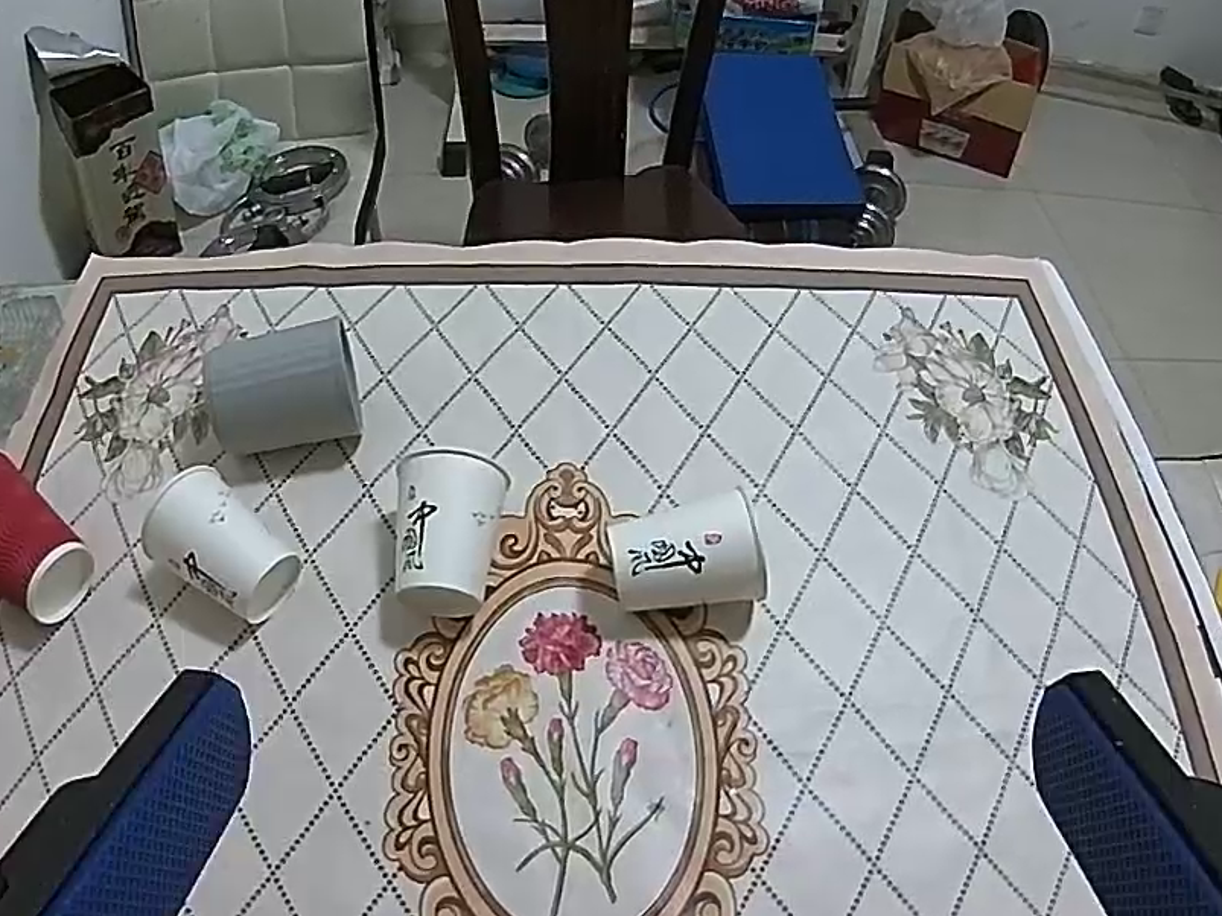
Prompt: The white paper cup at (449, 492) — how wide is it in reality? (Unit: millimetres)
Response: approx. 63 millimetres

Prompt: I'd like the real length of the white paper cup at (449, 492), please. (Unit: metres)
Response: approx. 0.102 metres

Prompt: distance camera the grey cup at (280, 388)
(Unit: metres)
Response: approx. 0.598 metres

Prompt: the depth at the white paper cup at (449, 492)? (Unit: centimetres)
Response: approx. 56.1 centimetres

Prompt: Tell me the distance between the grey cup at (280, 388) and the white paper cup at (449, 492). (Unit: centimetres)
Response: approx. 14.5 centimetres

